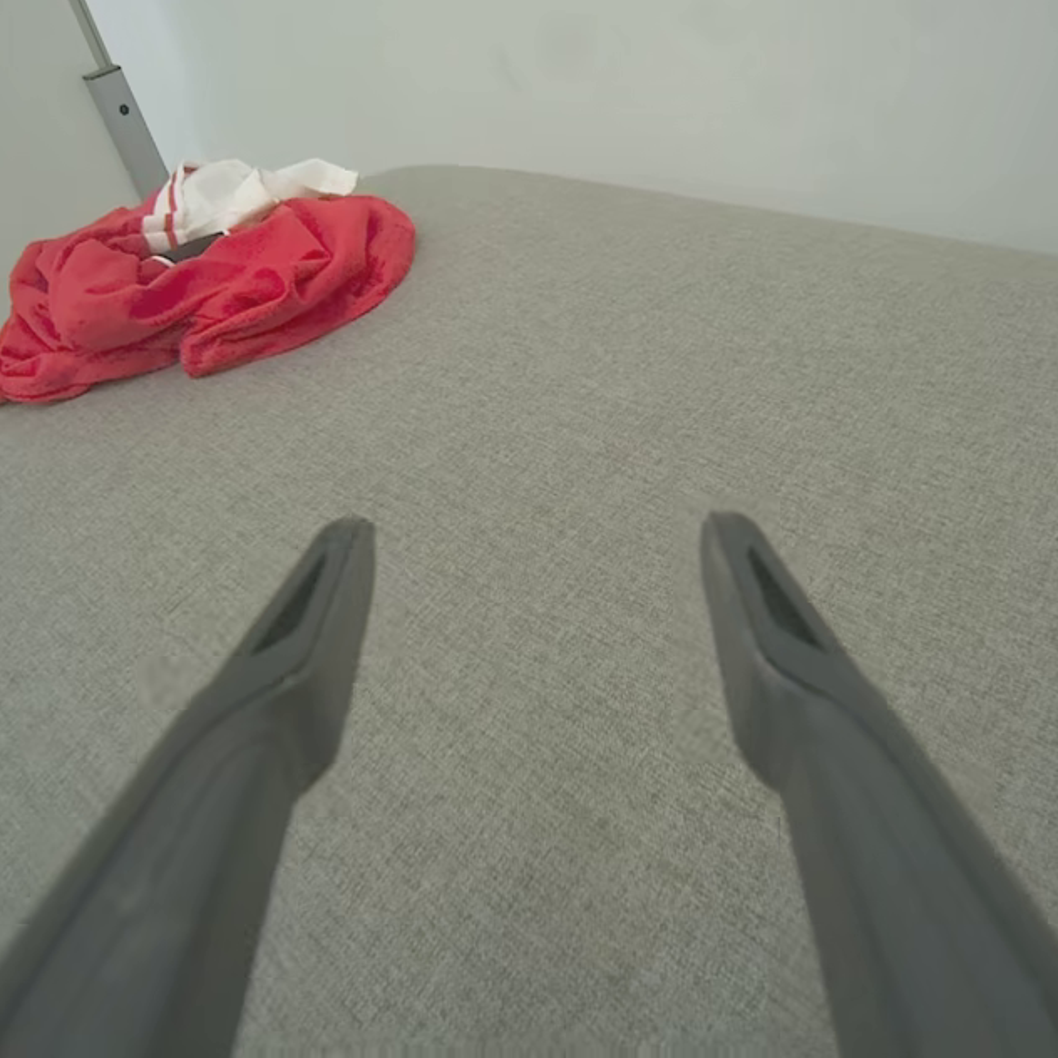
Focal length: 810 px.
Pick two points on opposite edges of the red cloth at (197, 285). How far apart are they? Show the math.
Physical size ≈ 19.4 cm
Endpoints: (11, 317), (412, 249)
Apparent size = √((412 - 11)² + (317 - 249)²) = 407 px
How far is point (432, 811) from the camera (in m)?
0.19
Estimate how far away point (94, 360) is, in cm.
36.3
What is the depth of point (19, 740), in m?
0.24
